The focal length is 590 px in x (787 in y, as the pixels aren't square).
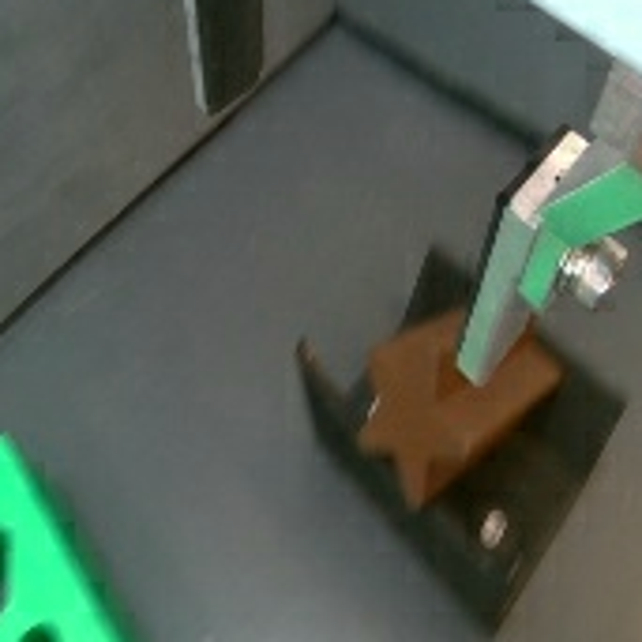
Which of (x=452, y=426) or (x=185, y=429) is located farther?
(x=185, y=429)

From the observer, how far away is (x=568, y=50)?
1.296ft

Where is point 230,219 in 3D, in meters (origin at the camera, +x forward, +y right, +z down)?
(0.425, -0.065, -0.055)

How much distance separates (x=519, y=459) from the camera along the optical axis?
0.311 meters

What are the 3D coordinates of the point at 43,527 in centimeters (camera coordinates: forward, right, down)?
(28.1, -13.5, 7.5)

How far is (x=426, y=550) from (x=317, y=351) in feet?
0.395

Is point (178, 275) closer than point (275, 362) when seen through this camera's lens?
No

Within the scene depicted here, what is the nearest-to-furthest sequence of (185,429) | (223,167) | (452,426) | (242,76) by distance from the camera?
(242,76) → (452,426) → (185,429) → (223,167)

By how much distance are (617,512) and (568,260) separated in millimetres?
238

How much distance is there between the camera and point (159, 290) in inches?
15.91

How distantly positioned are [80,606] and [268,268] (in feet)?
0.654

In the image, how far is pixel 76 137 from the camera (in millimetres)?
418

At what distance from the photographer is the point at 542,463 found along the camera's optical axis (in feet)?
1.013

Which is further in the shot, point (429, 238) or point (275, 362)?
point (429, 238)

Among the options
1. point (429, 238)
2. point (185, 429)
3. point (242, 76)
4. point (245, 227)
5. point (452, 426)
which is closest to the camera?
point (242, 76)

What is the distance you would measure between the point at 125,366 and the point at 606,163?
1.101ft

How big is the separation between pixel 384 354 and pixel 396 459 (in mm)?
42

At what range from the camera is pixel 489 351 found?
126 millimetres

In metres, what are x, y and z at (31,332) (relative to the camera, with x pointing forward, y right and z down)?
(0.402, -0.201, 0.006)

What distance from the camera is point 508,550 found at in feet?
0.957

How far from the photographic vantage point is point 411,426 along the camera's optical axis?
24.2cm

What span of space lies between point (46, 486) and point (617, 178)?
33.0cm

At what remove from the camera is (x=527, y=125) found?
1.357 feet
